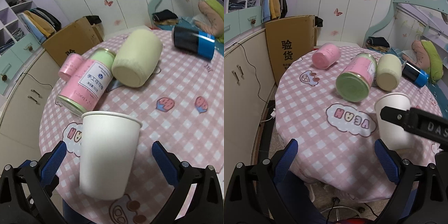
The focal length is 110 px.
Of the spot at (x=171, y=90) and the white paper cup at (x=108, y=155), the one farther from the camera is the spot at (x=171, y=90).
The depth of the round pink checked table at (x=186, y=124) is 5 in.
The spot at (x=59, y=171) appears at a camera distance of 6 in.
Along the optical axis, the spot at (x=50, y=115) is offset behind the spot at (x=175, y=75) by 3 in.
